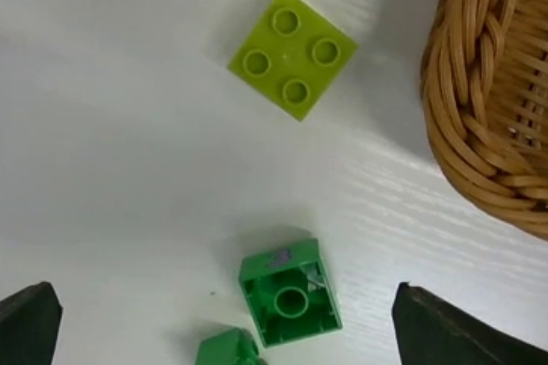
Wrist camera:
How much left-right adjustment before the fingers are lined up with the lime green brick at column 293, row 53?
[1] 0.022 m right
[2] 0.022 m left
[1] 0.022 m right
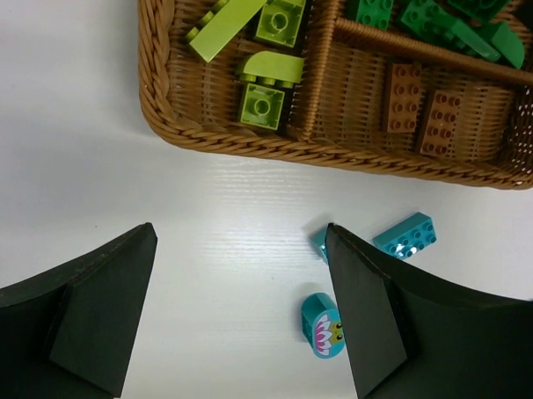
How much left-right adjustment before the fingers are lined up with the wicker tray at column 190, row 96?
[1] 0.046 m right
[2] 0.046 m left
[2] 0.046 m left
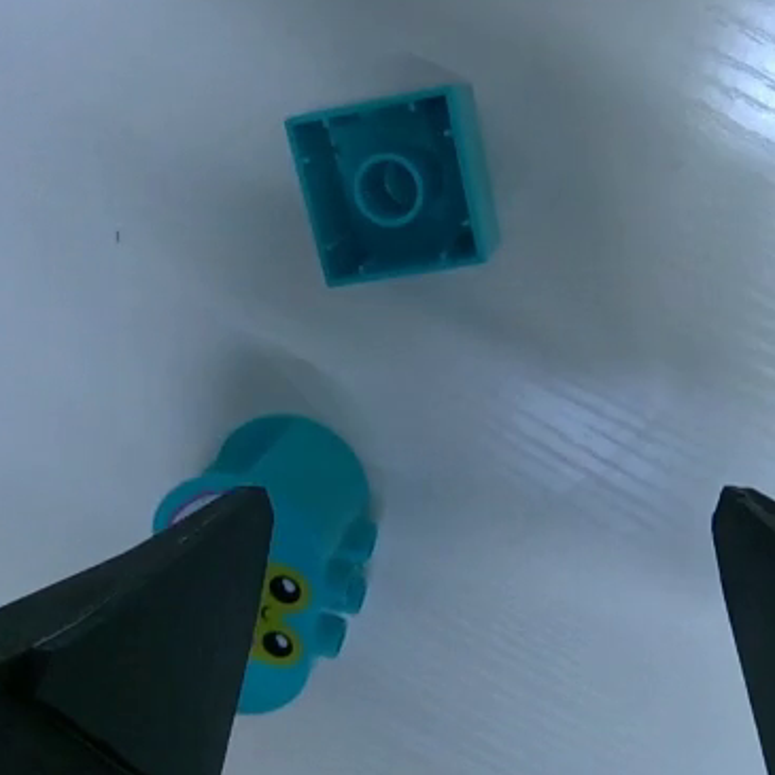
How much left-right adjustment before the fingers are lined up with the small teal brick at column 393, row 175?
0.017 m left
